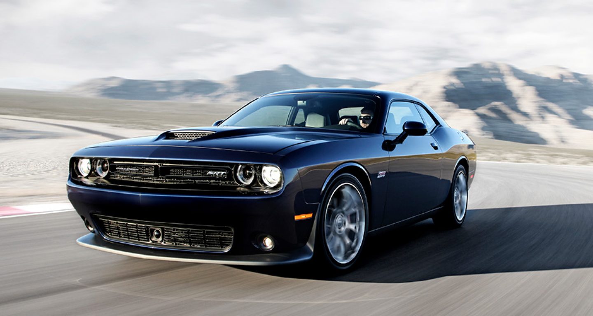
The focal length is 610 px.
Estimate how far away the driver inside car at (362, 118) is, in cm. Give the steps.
Endpoints: (339, 124), (371, 108)
Physical size ≈ 29.8 cm
Apparent size = √((371 − 339)² + (124 − 108)²) = 36 px
Distance from the camera = focal length × physical size ÷ apparent size = 610 × 29.8 ÷ 36 = 504.9 cm
